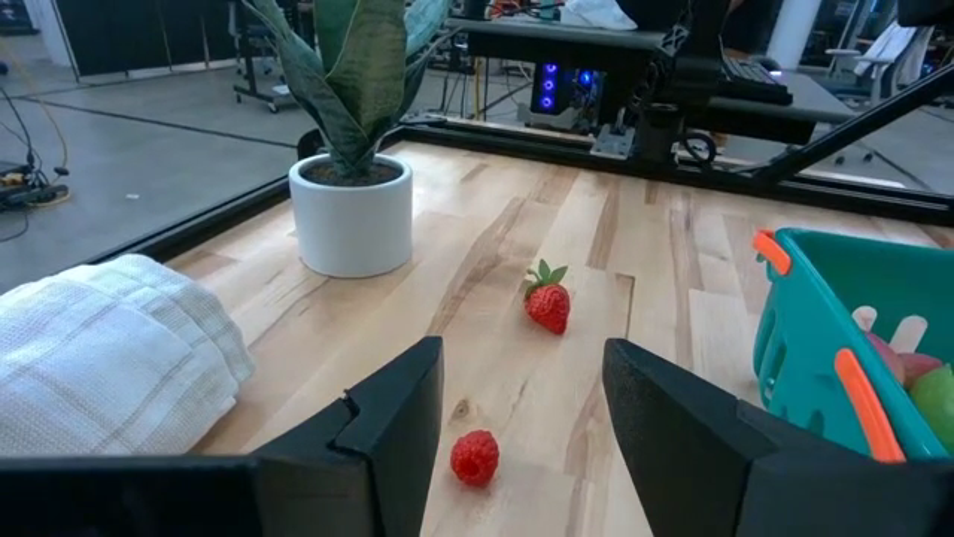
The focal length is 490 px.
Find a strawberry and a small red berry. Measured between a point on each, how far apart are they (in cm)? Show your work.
Strawberry: pixel (547, 302), depth ≈ 37.7 cm
Small red berry: pixel (474, 457), depth ≈ 25.3 cm
Offset across the image ≈ 9.2 cm
Depth offset = 37.7 − 25.3 = 12.4 cm
Straight-line distance = √(offset across the image² + depth offset²) = √(9.2² + 12.4²) = 15.4 cm
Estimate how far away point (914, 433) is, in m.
0.157
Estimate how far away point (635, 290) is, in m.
0.444
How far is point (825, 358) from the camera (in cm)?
21.9
